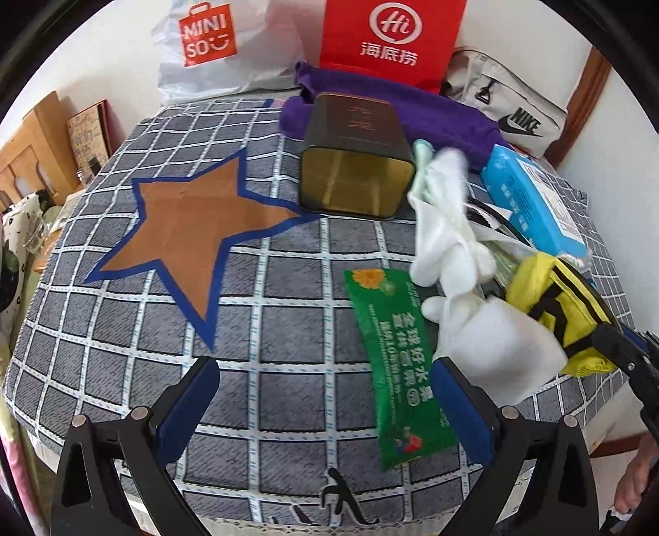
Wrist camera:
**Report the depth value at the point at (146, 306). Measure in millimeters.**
141mm

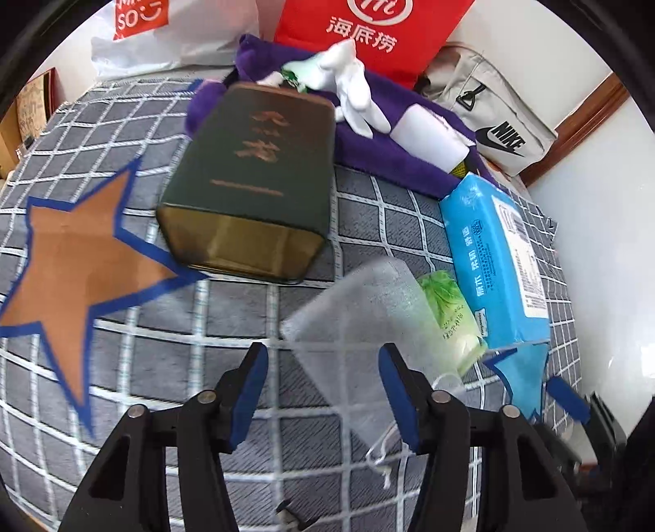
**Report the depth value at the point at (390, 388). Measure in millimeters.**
95mm

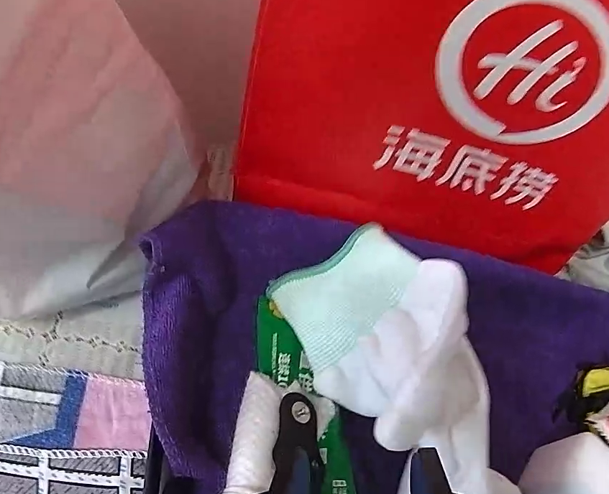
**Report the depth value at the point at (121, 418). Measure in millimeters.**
186mm

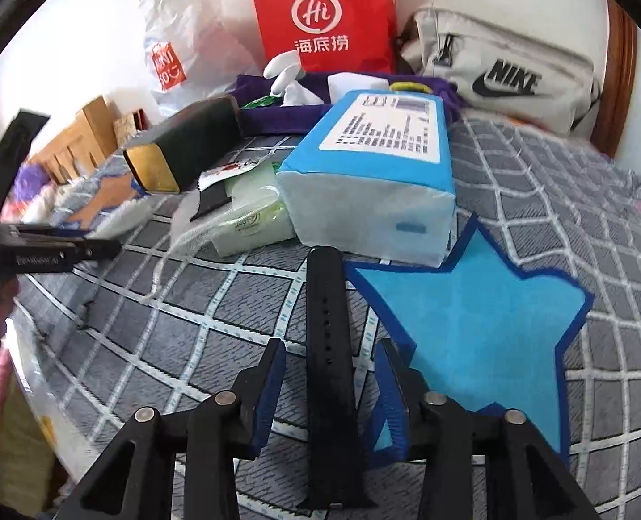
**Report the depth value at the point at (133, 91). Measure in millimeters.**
623mm

